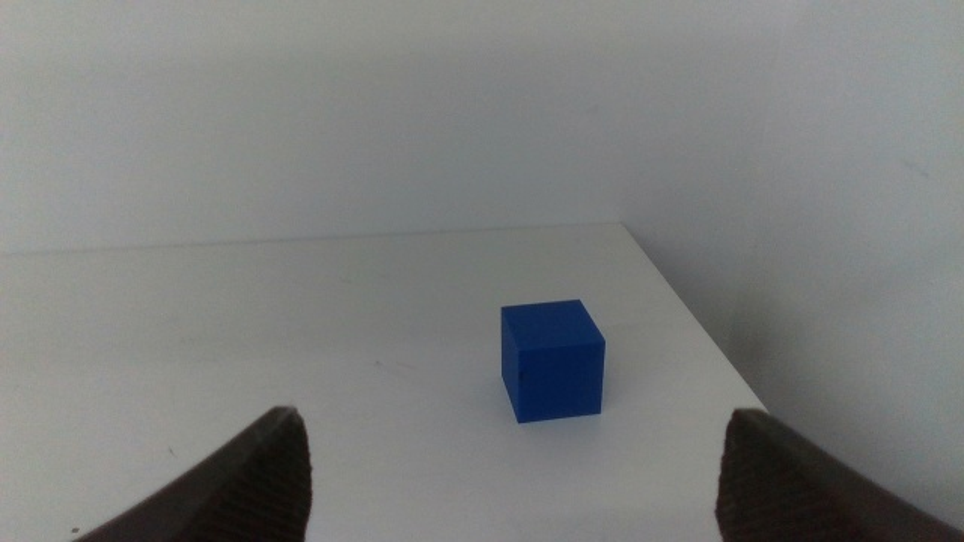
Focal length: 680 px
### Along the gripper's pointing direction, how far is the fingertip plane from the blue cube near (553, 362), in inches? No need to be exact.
Around 9 inches forward.

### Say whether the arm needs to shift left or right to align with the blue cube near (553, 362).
Confirmed: right.

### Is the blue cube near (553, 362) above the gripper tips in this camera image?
Yes.

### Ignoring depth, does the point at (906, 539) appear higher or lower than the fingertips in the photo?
In the photo, the point at (906, 539) appears lower than the fingertips.

